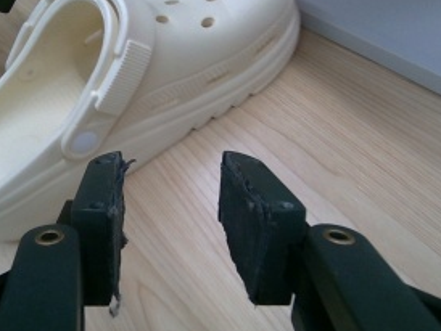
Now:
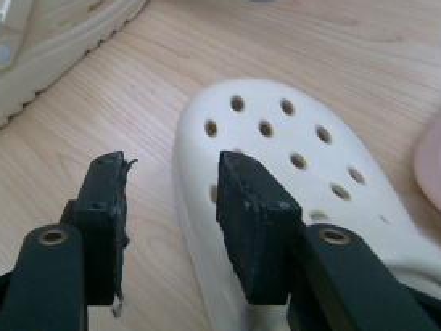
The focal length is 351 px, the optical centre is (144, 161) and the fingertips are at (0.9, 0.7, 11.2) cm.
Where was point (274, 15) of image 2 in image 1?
out of view
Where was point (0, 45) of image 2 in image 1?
[86, 133]
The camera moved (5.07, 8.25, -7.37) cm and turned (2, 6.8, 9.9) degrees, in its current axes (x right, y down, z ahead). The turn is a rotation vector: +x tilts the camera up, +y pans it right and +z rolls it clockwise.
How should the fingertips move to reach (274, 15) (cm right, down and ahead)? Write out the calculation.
In image 1: out of view, so can't triangulate
Estimated depth ≈ 28.6 cm
Right of the camera ≈ 10.7 cm
Down from the camera ≈ -12.1 cm
Offset = (right, down, depth) - fingertips = (10.7, -12.1, 28.6) - (0.9, 0.7, 11.2) = (9.8, -12.8, 17.4) cm
Is that point where the fingertips would close? no
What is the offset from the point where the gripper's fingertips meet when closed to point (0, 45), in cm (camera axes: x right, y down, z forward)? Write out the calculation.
In image 1: (86, 133)
Lens distortion: small
Without the rotation = (86, 133) rotated by (-2, -6.8, -9.9) degrees = (39, 159)
Disparity in y = 159 - 45 = 114 px
Pixels from centre = 159 - 161 = -2 px
Depth = (focal length * move down - pixels from centre * move ahead) / disparity = (351 * 8.25 - (-2) * (-7.37)) / 114 = (2895.75 - 14.74) / 114 = 2881.01 / 114 = 25.3 cm
Right of the camera = (x - centre x) * depth / focal length = (0 - 144) * 25.3 / 351 = -10.4 cm
Down from the camera = (y - centre y) * depth / focal length = (45 - 161) * 25.3 / 351 = -8.4 cm
Offset = (right, down, depth) - fingertips = (-10.4, -8.4, 25.3) - (0.9, 0.7, 11.2) = (-11.3, -9.1, 14.1) cm
Is that point where the fingertips would close? no
